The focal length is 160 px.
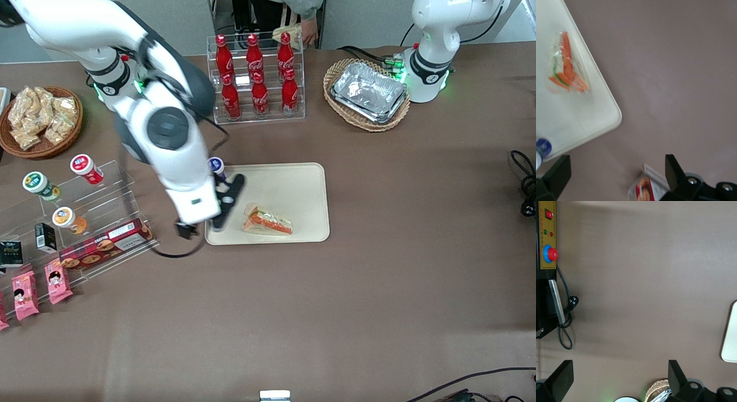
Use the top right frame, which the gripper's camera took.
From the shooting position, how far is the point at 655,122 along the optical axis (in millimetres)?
442

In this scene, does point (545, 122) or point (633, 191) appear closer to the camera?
point (545, 122)

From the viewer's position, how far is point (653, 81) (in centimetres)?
42.3

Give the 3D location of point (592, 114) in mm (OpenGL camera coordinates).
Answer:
(-115, -37, -417)

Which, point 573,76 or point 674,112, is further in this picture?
point 674,112

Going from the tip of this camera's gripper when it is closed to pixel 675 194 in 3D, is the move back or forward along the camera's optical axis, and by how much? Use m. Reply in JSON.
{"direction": "back", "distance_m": 0.076}

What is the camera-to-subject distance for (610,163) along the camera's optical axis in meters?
0.447

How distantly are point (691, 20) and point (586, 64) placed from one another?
286 millimetres

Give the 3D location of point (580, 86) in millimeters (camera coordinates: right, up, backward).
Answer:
(-130, 33, -369)

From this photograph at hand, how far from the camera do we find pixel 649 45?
407 mm

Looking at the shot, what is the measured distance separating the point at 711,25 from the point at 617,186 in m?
0.505

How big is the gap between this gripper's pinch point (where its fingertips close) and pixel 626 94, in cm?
27.6

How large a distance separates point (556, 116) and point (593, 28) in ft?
0.792

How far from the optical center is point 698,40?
1.371ft

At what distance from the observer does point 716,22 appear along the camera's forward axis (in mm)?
416

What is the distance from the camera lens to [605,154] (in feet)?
1.450

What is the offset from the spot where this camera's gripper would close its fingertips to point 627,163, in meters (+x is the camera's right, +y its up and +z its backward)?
(-0.009, -0.125, -0.299)

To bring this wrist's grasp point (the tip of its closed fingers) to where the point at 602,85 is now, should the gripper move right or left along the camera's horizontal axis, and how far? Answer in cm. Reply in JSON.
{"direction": "left", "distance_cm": 7.0}

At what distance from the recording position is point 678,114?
0.445 m

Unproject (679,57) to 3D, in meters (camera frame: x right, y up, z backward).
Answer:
(0.109, 0.111, -0.420)

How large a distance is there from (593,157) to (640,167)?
13.6 cm

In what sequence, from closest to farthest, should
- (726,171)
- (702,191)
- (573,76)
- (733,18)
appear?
(702,191), (573,76), (733,18), (726,171)

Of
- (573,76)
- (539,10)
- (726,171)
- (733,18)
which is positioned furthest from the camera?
(726,171)

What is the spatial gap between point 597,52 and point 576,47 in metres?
0.052

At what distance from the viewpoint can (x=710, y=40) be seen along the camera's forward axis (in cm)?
42.1

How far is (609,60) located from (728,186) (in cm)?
36.6
